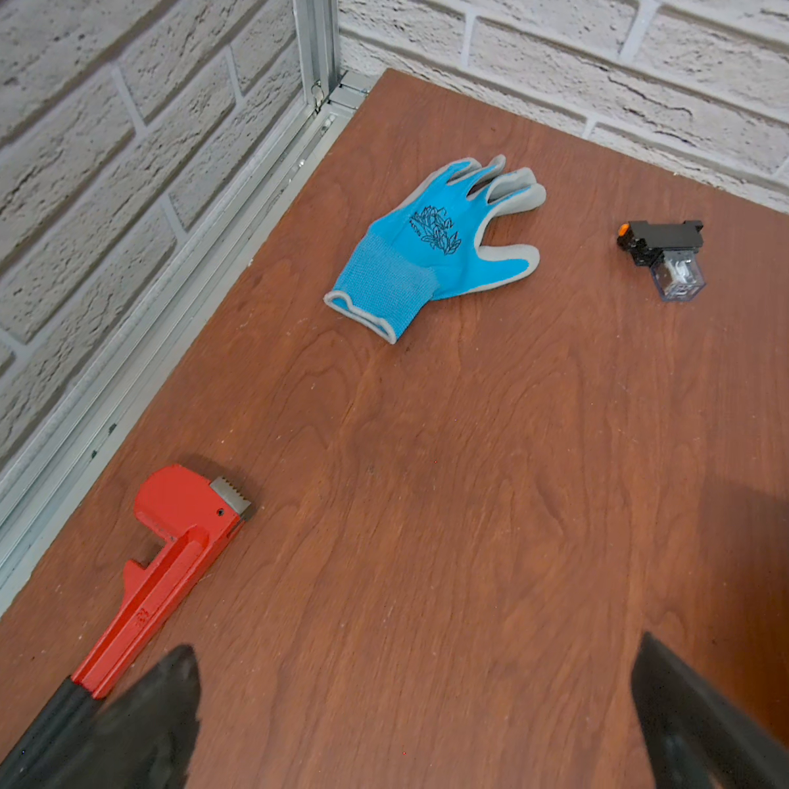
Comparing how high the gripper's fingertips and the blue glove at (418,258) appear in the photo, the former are lower.
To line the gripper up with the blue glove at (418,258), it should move 2 millimetres left and 24 millimetres up.
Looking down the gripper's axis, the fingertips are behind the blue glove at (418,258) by 310 millimetres.
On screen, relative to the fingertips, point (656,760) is lower.
